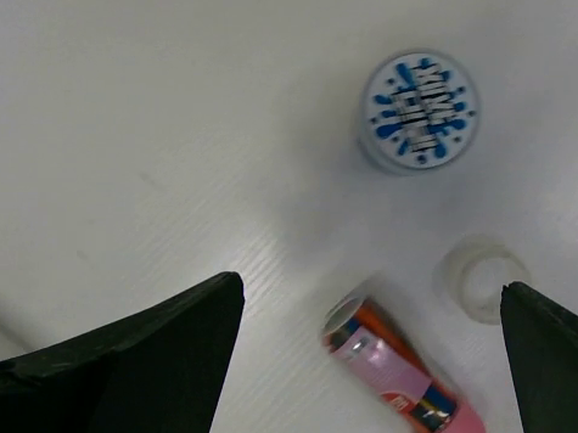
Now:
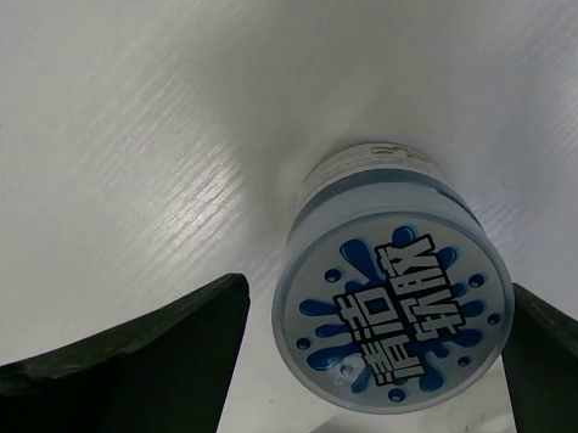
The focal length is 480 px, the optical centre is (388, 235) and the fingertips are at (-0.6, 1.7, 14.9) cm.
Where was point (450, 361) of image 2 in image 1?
[450, 139]
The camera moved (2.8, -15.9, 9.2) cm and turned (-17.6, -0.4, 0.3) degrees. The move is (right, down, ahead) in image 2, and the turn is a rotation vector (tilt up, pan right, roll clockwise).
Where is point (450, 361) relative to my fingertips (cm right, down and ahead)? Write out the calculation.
Match in image 1: (450, 139)
Lens distortion: small
Without the rotation = (450, 139) rotated by (17.6, 0.4, -0.3) degrees = (460, -31)
Disparity in y = -31 − 361 = -392 px
Pixels from centre = -31 − 235 = -266 px
Depth = (focal length × move down − pixels from centre × move ahead) / disparity = (480 × (-15.9) − (-266) × 9.2) / (-392) = (-7632 − (-2447.2)) / (-392) = -5184.8 / (-392) = 13.2 cm
Right of the camera = (x − centre x) × depth / focal length = (450 − 388) × 13.2 / 480 = 1.7 cm
Down from the camera = (y − centre y) × depth / focal length = (361 − 235) × 13.2 / 480 = 3.5 cm
Offset = (right, down, depth) − fingertips = (1.7, 3.5, 13.2) − (-0.6, 1.7, 14.9) = (2.3, 1.8, -1.7) cm
Between the fingers? maybe
